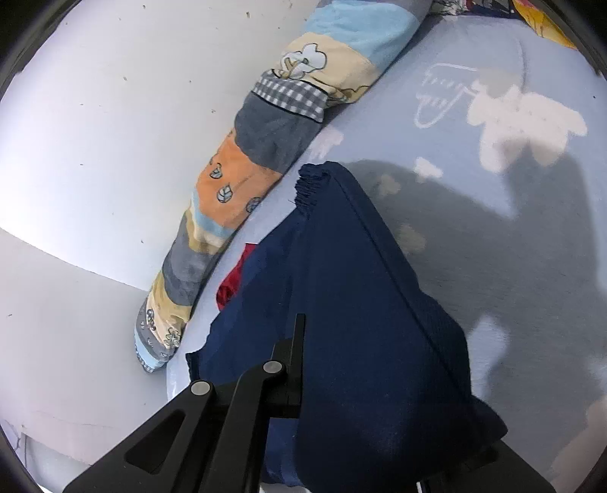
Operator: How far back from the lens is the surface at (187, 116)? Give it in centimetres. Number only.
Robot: 66.5
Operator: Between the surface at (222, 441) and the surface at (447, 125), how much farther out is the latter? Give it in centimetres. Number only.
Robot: 12.3
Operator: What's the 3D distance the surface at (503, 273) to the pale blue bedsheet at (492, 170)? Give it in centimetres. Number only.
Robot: 7.9
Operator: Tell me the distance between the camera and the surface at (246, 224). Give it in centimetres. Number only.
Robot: 47.7
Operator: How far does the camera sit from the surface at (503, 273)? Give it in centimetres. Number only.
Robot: 10.8
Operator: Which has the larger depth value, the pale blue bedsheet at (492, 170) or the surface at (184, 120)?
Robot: surface at (184, 120)
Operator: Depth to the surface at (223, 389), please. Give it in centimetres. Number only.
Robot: 6.8
